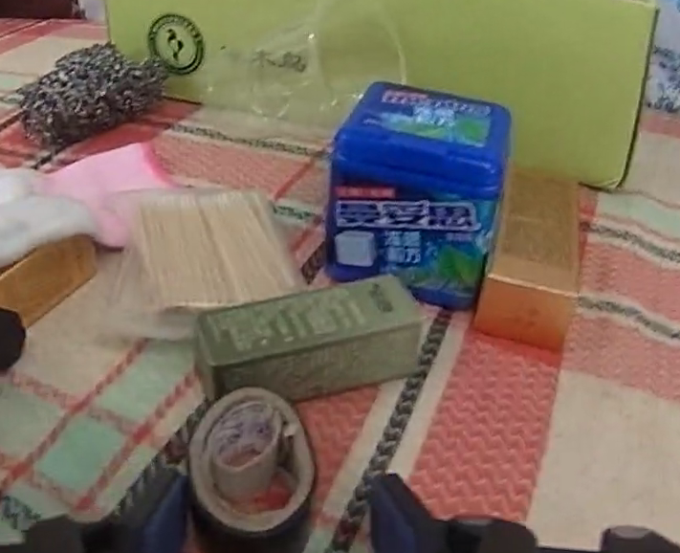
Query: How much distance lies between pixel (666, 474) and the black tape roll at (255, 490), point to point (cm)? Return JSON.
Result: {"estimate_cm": 12.0}
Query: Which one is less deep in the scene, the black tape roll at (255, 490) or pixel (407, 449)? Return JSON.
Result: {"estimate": "black tape roll at (255, 490)"}
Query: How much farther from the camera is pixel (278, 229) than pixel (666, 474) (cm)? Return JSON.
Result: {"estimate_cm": 7.6}
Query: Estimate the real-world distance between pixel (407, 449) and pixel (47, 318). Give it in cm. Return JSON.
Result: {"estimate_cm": 12.6}
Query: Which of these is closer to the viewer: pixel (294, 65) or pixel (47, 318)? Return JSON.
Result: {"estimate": "pixel (47, 318)"}
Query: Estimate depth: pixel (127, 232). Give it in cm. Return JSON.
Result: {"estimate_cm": 25.8}
